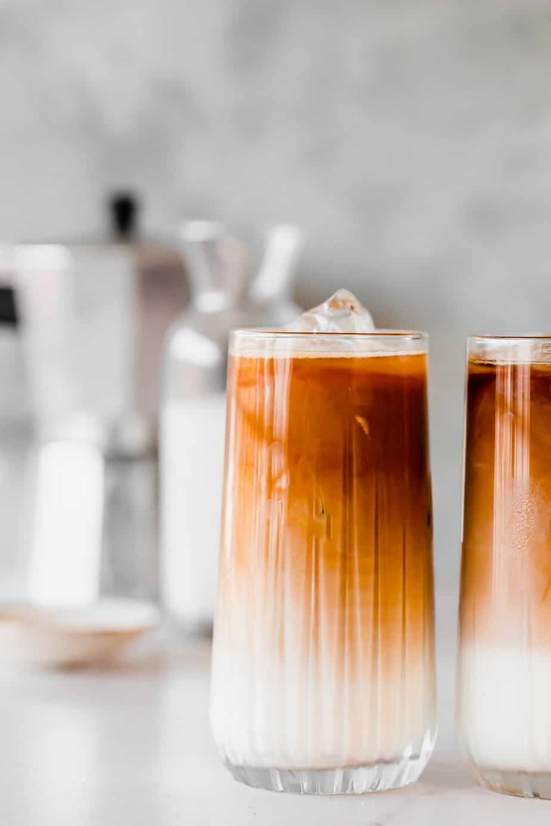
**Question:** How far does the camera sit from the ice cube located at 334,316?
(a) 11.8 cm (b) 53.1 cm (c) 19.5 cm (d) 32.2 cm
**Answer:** b

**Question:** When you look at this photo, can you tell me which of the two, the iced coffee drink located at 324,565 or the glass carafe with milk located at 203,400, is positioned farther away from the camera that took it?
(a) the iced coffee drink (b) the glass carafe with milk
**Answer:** b

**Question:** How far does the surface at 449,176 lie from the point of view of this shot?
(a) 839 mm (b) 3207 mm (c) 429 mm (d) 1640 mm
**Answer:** a

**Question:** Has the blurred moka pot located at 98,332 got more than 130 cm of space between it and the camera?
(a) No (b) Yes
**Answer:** a

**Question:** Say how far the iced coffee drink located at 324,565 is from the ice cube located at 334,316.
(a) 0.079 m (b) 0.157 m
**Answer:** a

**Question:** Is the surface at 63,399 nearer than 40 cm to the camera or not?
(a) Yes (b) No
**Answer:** b

